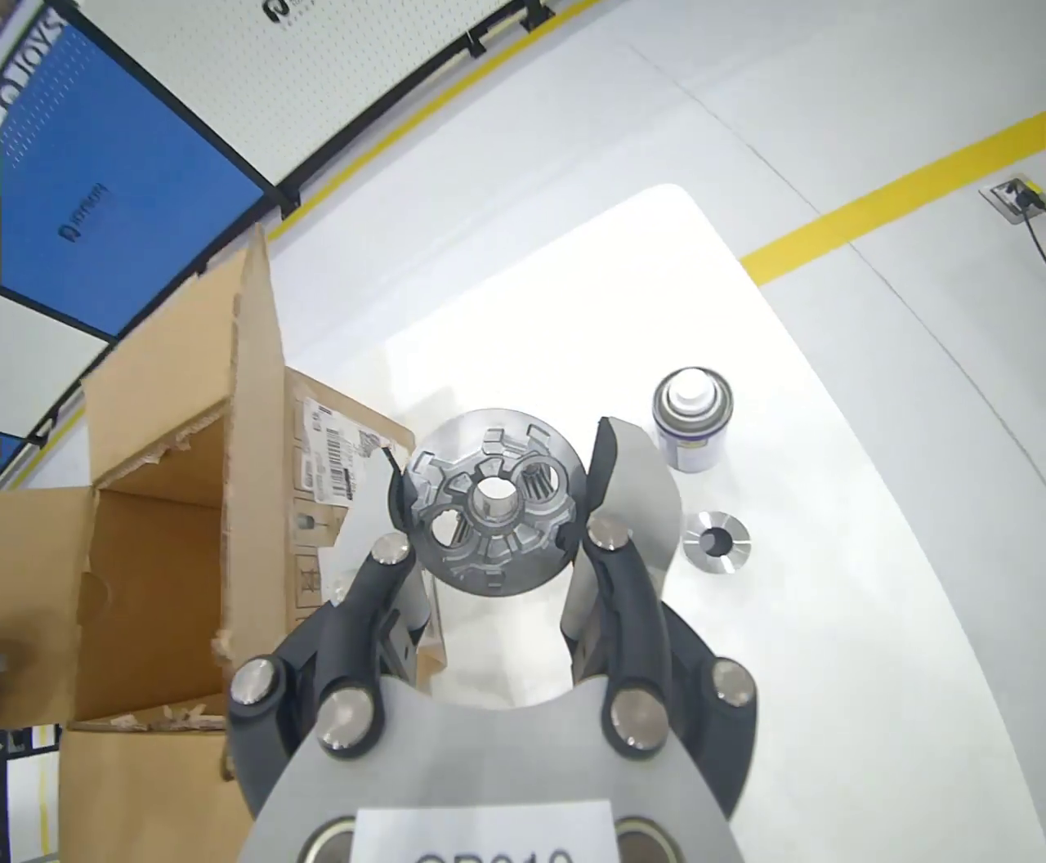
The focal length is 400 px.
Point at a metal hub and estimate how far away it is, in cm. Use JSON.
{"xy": [495, 547], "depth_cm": 11.0}
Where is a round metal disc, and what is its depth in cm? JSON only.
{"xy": [717, 543], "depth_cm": 24.2}
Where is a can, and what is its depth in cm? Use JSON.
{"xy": [691, 400], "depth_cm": 21.6}
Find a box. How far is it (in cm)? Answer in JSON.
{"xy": [168, 565], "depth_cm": 43.9}
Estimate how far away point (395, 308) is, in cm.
144.5
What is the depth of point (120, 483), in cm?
37.3
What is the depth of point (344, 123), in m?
1.787
